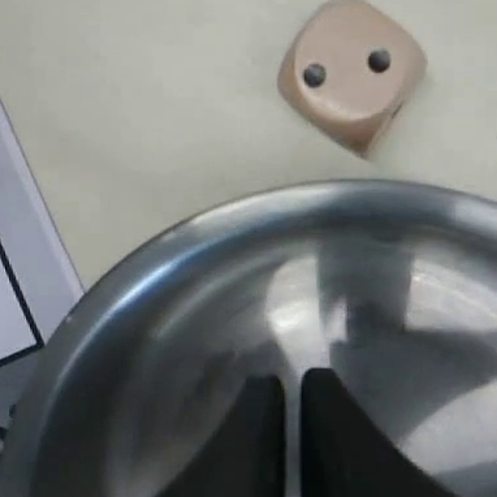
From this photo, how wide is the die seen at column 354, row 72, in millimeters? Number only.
31

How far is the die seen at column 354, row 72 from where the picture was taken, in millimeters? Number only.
155

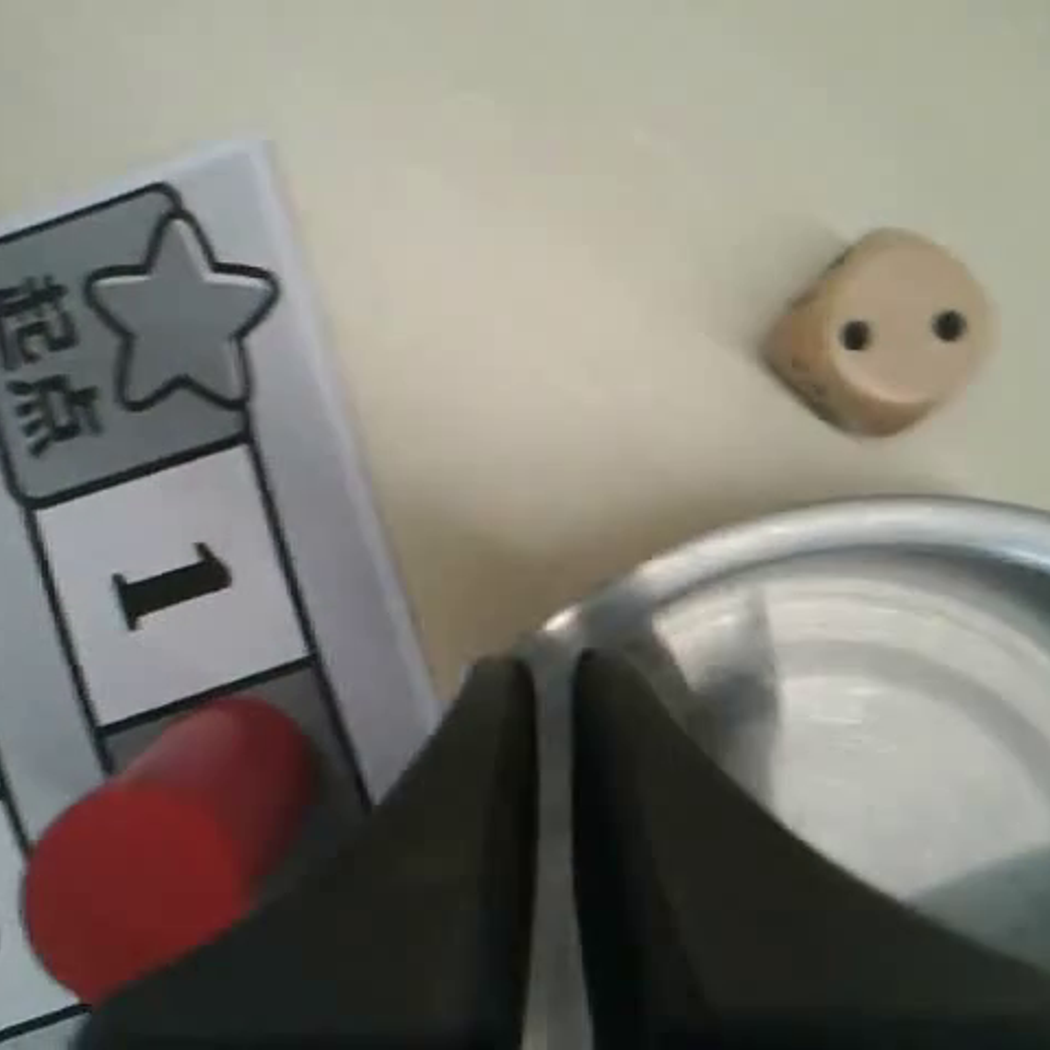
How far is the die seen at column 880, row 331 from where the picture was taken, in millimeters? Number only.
187

